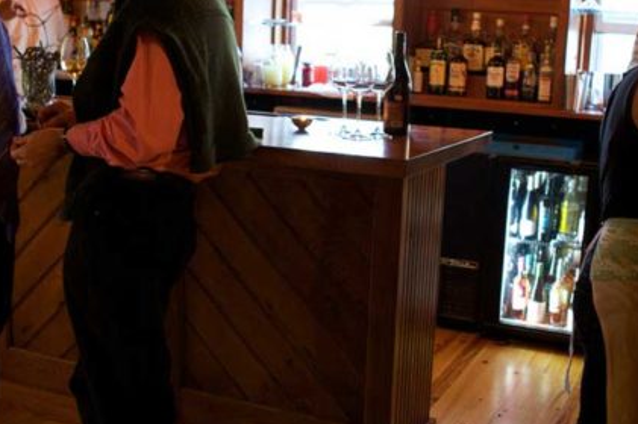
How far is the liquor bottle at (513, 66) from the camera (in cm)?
445.3
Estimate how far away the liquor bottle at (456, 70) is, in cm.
452.0
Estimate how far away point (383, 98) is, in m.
2.734
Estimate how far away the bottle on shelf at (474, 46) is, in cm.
460.2
